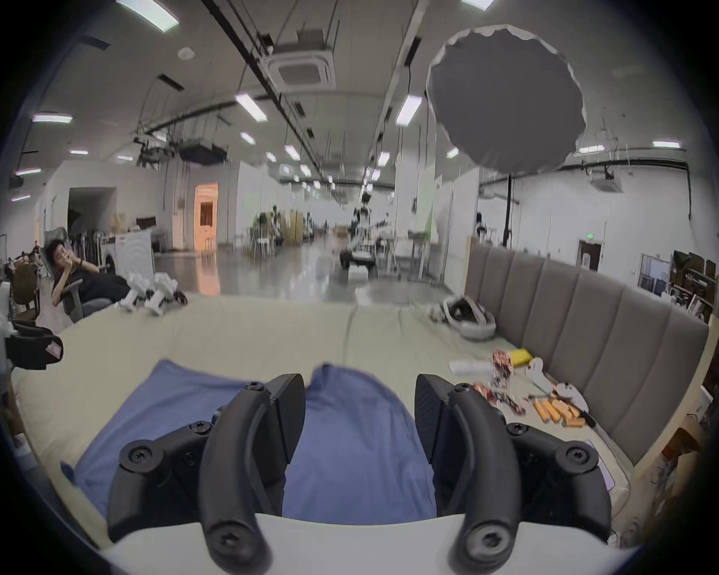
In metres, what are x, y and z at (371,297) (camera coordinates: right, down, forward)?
(0.154, 0.126, 2.816)

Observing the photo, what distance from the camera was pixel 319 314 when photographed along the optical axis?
2.959 feet

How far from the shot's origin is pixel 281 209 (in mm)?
6874

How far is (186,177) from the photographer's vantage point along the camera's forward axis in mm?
5164

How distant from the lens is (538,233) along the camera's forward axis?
6.20m

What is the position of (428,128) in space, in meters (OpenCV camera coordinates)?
(2.054, -4.729, 5.023)

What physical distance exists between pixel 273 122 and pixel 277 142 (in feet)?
3.14

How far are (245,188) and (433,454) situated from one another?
7807 mm

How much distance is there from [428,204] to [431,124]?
3668mm

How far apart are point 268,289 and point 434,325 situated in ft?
8.66

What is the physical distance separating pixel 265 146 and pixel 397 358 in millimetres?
8260

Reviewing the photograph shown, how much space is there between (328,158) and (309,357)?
8100mm

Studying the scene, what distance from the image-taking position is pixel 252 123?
4900mm

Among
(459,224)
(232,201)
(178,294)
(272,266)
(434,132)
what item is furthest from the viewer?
(232,201)

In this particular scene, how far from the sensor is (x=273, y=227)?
6226 mm

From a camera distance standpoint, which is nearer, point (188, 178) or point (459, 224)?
point (459, 224)

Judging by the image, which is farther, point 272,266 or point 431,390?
point 272,266

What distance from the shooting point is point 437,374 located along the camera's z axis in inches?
21.39

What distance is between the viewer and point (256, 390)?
63 millimetres

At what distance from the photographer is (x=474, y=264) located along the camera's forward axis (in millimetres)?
979

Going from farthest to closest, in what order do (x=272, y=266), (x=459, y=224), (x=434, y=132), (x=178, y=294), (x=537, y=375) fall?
(x=434, y=132), (x=272, y=266), (x=459, y=224), (x=178, y=294), (x=537, y=375)

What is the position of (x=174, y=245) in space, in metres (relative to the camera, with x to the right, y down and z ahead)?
(-6.057, -1.383, 5.229)
